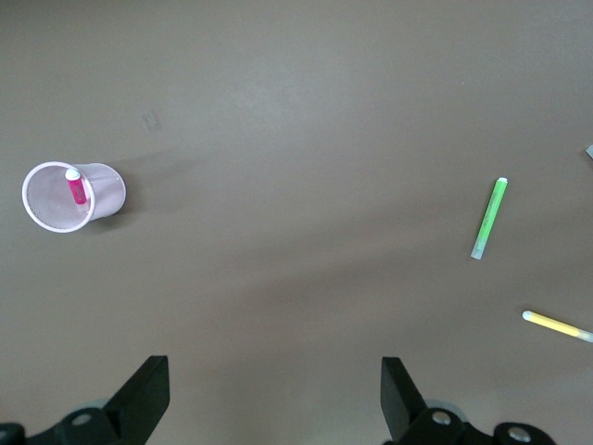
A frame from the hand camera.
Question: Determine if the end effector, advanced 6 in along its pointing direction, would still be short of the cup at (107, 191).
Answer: yes

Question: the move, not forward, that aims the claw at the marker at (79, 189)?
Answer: left 10.6 in / up 3.3 in

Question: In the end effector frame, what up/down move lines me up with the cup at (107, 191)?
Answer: up 3.2 in

